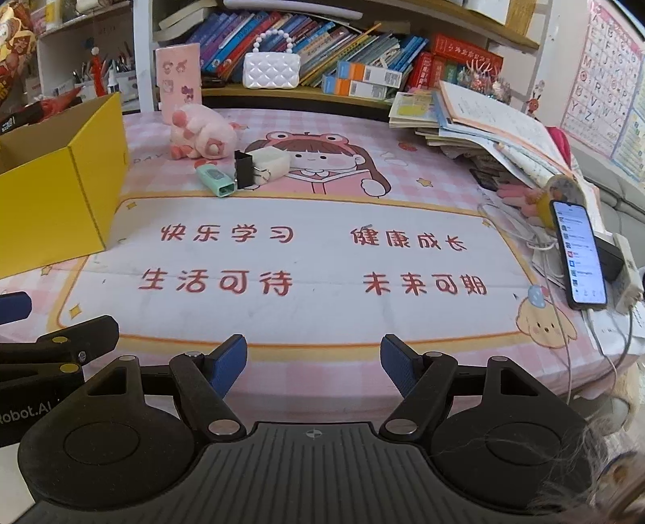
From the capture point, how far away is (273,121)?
1.781ft

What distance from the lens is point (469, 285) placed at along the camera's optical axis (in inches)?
11.04

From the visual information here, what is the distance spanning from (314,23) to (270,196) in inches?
20.04

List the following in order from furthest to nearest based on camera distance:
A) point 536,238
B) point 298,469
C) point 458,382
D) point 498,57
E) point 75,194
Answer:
point 498,57, point 536,238, point 75,194, point 458,382, point 298,469

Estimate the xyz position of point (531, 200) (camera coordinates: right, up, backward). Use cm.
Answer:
(35.8, 11.0, -38.5)

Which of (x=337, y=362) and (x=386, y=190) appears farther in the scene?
(x=386, y=190)

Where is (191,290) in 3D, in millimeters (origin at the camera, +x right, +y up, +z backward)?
(-102, -19, -241)

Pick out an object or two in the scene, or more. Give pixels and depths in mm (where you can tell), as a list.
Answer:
- mint green gadget [215,179]: 329 mm
- lit phone [580,258]
- cream white block [272,163]: 356 mm
- black binder clip [244,169]: 341 mm
- pink plush paw [199,135]: 367 mm

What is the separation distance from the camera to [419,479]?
0.134ft

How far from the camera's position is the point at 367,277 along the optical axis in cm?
27.4

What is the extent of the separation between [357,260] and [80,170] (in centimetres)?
27.5

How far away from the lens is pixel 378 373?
20.8 cm

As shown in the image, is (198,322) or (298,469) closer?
(298,469)

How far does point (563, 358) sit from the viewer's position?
8.76 inches

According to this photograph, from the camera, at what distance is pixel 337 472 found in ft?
0.146

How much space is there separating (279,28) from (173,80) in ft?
0.945

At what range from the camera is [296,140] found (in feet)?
1.567

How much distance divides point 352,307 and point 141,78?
2.256 ft
